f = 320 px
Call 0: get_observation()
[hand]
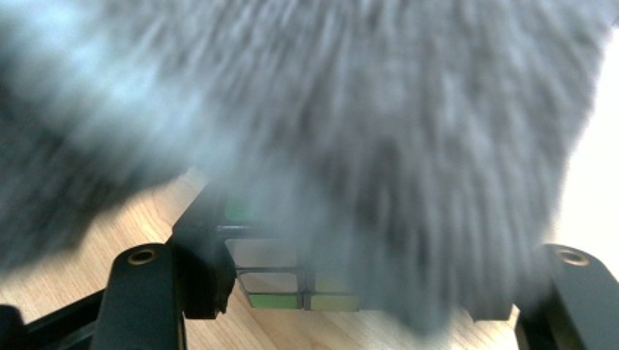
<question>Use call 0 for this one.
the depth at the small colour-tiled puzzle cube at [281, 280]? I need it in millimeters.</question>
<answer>87 mm</answer>
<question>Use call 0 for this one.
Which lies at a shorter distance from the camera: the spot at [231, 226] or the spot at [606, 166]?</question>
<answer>The spot at [231, 226]</answer>
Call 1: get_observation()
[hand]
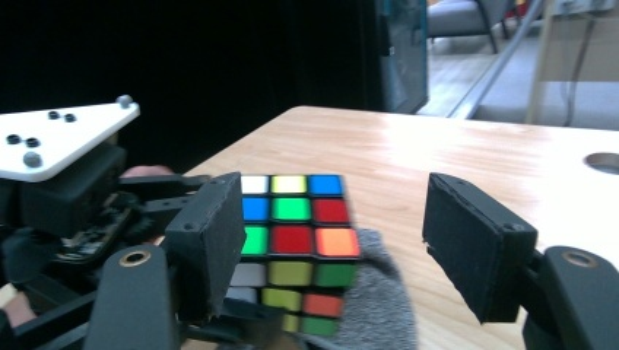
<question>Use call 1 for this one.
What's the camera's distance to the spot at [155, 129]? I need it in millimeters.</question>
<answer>962 mm</answer>
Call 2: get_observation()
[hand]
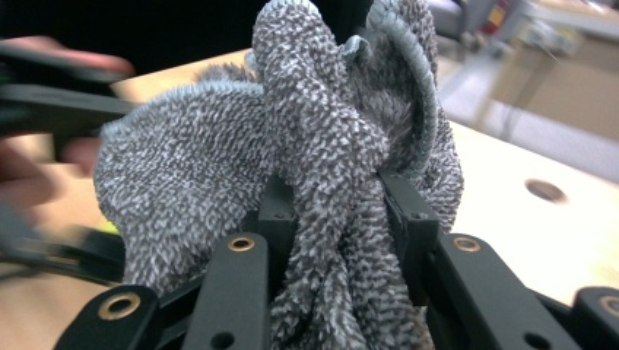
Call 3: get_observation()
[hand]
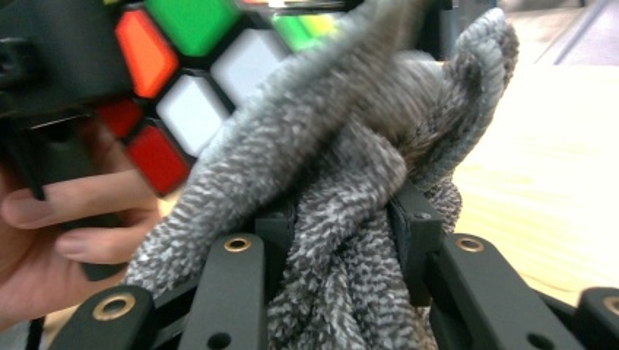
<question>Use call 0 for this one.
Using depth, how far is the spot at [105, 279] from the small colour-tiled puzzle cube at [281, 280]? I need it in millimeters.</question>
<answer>103 mm</answer>
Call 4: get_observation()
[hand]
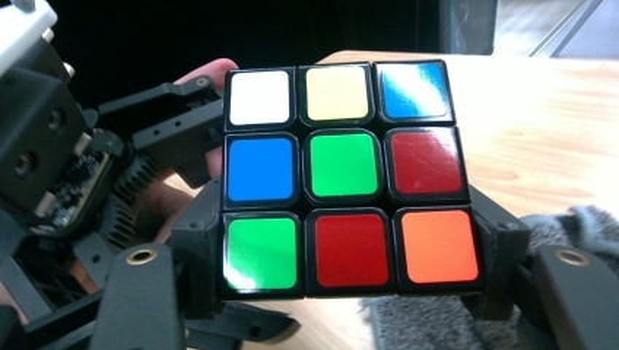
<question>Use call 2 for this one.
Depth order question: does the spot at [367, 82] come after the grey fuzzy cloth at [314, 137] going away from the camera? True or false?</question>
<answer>True</answer>
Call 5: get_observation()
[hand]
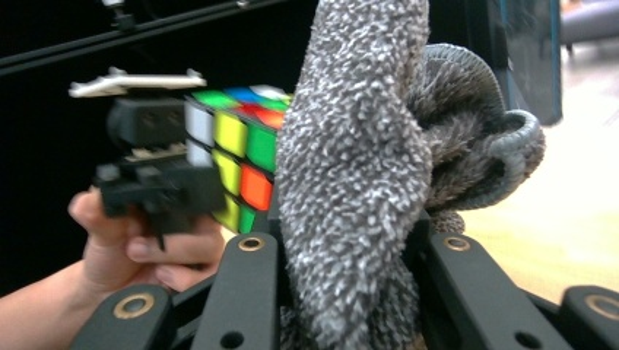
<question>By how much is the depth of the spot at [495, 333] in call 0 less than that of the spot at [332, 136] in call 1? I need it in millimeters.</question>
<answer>419 mm</answer>
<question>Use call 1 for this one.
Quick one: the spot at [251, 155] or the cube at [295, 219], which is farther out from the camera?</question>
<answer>The spot at [251, 155]</answer>
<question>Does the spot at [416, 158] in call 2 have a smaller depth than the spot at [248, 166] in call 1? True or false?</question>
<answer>True</answer>
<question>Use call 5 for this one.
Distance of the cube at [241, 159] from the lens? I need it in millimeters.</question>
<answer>136 mm</answer>
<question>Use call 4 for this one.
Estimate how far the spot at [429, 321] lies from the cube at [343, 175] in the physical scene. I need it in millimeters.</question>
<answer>150 mm</answer>
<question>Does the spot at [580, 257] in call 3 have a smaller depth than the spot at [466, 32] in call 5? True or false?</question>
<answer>True</answer>
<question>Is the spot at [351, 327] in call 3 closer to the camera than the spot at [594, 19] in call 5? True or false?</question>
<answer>True</answer>
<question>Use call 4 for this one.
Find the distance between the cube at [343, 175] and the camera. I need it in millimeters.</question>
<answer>79 mm</answer>
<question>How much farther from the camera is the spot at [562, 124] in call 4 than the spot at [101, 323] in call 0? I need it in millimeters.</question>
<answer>250 mm</answer>
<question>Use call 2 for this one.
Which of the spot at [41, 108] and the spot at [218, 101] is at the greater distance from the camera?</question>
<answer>The spot at [41, 108]</answer>
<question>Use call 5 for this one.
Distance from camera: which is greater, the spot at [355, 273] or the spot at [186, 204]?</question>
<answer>The spot at [186, 204]</answer>
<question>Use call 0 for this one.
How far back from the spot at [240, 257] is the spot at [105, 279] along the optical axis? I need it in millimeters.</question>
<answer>64 mm</answer>
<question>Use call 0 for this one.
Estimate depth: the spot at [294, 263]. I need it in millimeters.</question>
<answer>80 mm</answer>
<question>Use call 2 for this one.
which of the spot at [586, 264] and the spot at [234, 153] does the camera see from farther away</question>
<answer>The spot at [586, 264]</answer>
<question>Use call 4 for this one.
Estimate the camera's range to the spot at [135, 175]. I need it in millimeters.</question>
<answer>140 mm</answer>
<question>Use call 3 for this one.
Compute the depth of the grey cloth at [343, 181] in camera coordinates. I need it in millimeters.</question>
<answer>79 mm</answer>
